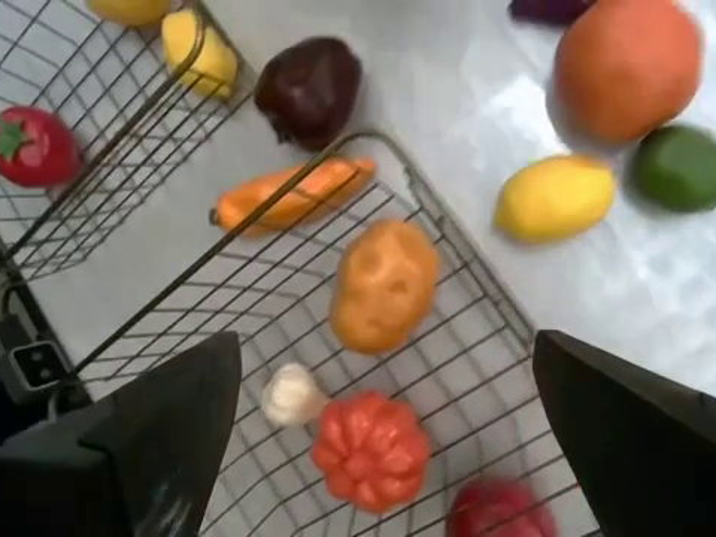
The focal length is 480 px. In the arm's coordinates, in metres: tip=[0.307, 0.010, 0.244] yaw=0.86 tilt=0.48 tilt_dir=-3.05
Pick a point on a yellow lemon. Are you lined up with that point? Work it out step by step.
Yellow lemon: pixel (557, 194)
Where the gripper would land: (479, 288)
Gap right in the image ≈ 0.047 m
Gap up in the image ≈ 0.059 m
Image right, in the arm's axes = (cos(yaw), sin(yaw)) = (cos(0.86), sin(0.86)) = (0.652, 0.758)
Image up, in the arm's axes = (-sin(yaw), cos(yaw)) = (-0.758, 0.652)
Move = gap right × image right + gap up × image up = 0.047 × (0.652, 0.758) + 0.059 × (-0.758, 0.652) = (-0.014, 0.074) m
Goal = tip + move = (0.307, 0.010) + (-0.014, 0.074) = (0.293, 0.084) m
Distance to move = √((-0.014)² + 0.074²) = 0.075 m
Lined up (within 0.02 m)? 0.075 ≥ 0.02, so no
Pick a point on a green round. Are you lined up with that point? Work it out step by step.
Green round: pixel (680, 169)
Where the gripper would land: (479, 288)
Gap right in the image ≈ 0.112 m
Gap up in the image ≈ 0.072 m
Image right, in the arm's axes = (cos(yaw), sin(yaw)) = (cos(0.86), sin(0.86)) = (0.652, 0.758)
Image up, in the arm's axes = (-sin(yaw), cos(yaw)) = (-0.758, 0.652)
Move = gap right × image right + gap up × image up = 0.112 × (0.652, 0.758) + 0.072 × (-0.758, 0.652) = (0.018, 0.132) m
Goal = tip + move = (0.307, 0.010) + (0.018, 0.132) = (0.325, 0.142) m
Distance to move = √(0.018² + 0.132²) = 0.133 m
Lined up (within 0.02 m)? 0.133 ≥ 0.02, so no
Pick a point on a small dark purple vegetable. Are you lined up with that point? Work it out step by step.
Small dark purple vegetable: pixel (309, 82)
Where the gripper would land: (479, 288)
Gap right in the image ≈ -0.101 m
Gap up in the image ≈ 0.133 m
Image right, in the arm's axes = (cos(yaw), sin(yaw)) = (cos(0.86), sin(0.86)) = (0.652, 0.758)
Image up, in the arm's axes = (-sin(yaw), cos(yaw)) = (-0.758, 0.652)
Move = gap right × image right + gap up × image up = -0.101 × (0.652, 0.758) + 0.133 × (-0.758, 0.652) = (-0.167, 0.010) m
Goal = tip + move = (0.307, 0.010) + (-0.167, 0.010) = (0.140, 0.020) m
Distance to move = √((-0.167)² + 0.010²) = 0.167 m
Lined up (within 0.02 m)? 0.167 ≥ 0.02, so no
